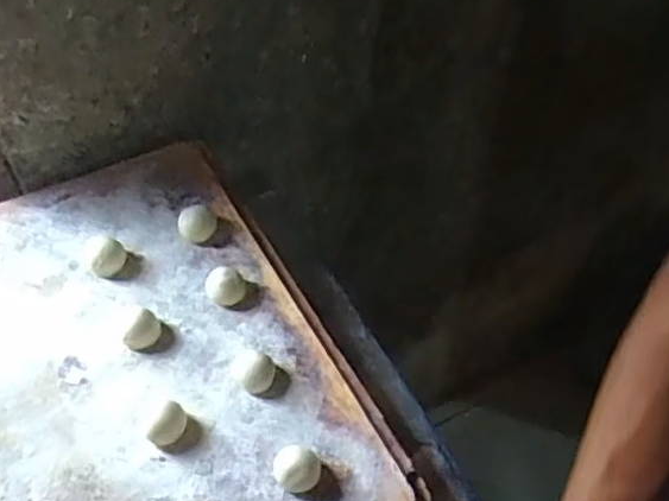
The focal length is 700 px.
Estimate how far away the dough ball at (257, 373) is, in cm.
52.8
